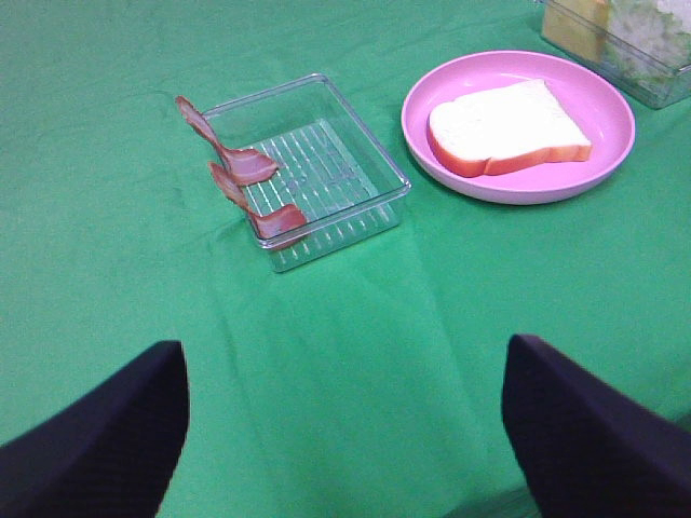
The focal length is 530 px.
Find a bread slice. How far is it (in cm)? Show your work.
Location: (502, 130)
Opposite edges: (429, 141), (570, 118)
Apparent size = sqrt((570 - 429)^2 + (141 - 118)^2) = 143 px
Actual size ≈ 13.2 cm
Distance from the camera = focal length * actual size / apparent size = 530 * 13.2 / 143 = 48.9 cm
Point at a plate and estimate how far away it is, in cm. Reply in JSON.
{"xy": [594, 103], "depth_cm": 52.7}
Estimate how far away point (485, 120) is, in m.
0.510
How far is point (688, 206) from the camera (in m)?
0.457
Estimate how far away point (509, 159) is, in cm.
47.9
